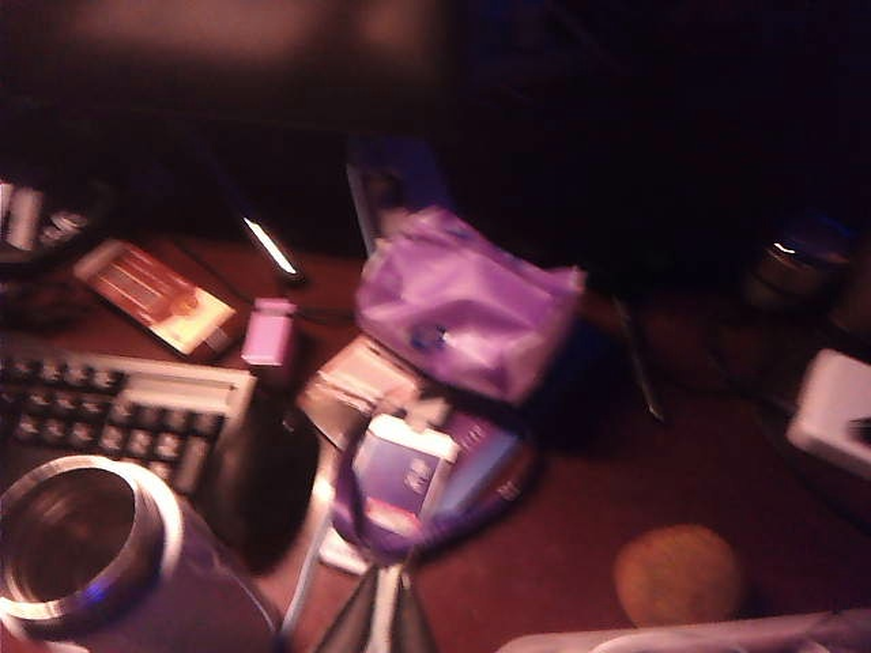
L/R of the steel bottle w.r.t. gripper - left
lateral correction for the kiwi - right: 13.5cm
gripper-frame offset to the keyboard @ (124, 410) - left: 21.3cm, down: 17.5cm, forward: 27.6cm
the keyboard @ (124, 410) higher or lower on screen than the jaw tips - higher
